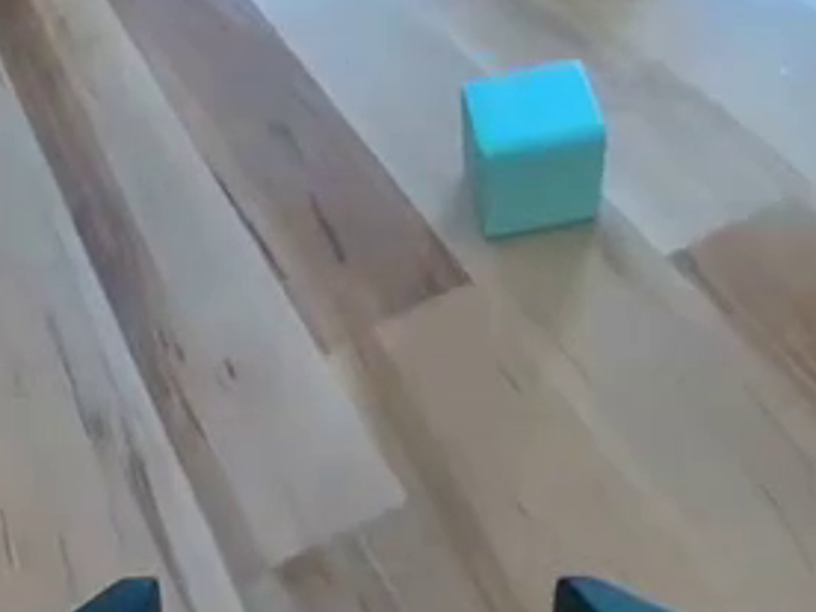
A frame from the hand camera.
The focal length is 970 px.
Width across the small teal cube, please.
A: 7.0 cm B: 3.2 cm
B: 3.2 cm
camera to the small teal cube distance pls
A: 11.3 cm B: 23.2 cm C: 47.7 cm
B: 23.2 cm
